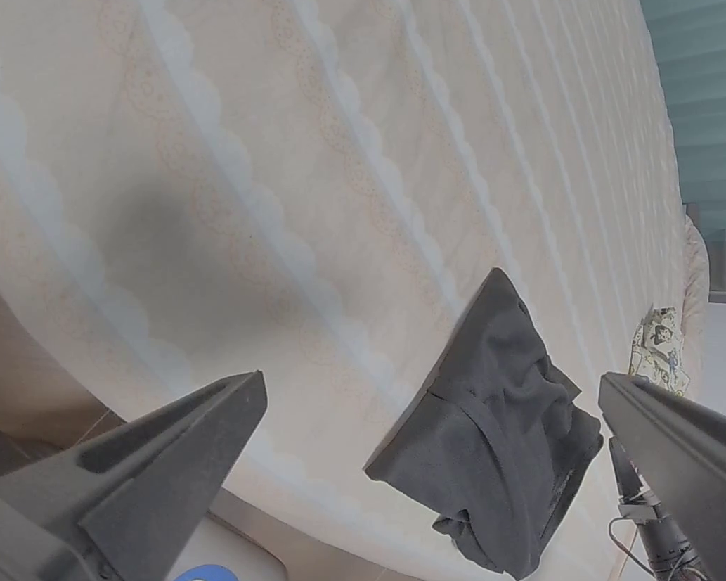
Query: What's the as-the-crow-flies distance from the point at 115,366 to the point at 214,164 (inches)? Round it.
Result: It's about 4 inches.
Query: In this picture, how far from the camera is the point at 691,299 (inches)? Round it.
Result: 40 inches, roughly.
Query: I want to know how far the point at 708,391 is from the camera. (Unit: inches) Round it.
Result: 42 inches, roughly.
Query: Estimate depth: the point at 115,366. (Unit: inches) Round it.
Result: Depth: 6 inches.
